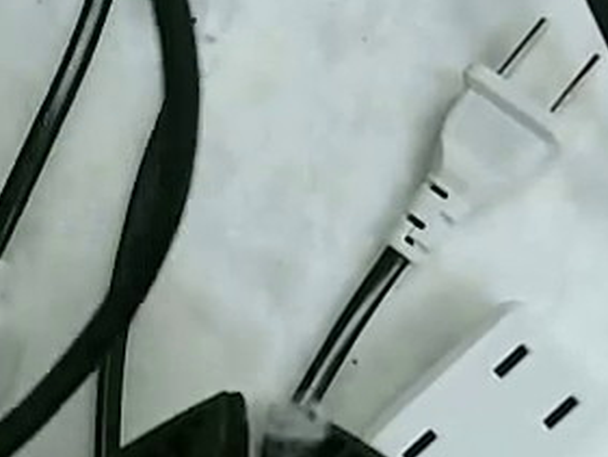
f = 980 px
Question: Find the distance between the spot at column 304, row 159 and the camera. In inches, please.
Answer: ~7.9 inches.

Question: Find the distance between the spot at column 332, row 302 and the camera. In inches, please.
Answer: ~7.6 inches.

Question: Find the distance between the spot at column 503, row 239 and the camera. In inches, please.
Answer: ~7.6 inches.

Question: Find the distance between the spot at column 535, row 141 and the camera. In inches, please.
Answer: ~7.3 inches.

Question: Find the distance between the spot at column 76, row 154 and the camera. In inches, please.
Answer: ~8.2 inches.

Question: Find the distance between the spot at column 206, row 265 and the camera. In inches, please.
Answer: ~7.8 inches.

